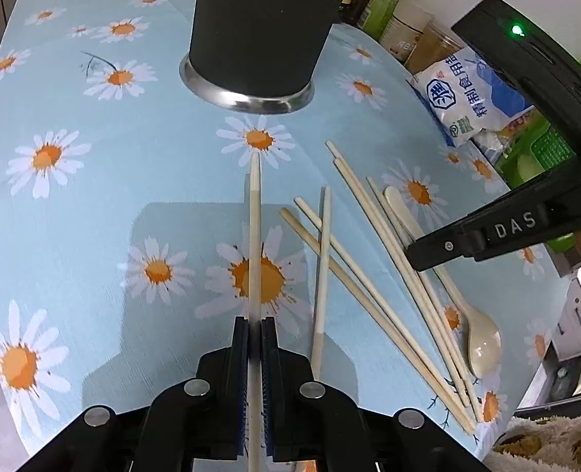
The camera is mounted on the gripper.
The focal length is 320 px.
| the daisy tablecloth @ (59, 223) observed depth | 0.144 m |
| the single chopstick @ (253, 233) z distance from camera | 0.157 m |
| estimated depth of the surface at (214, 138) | 0.206 m |
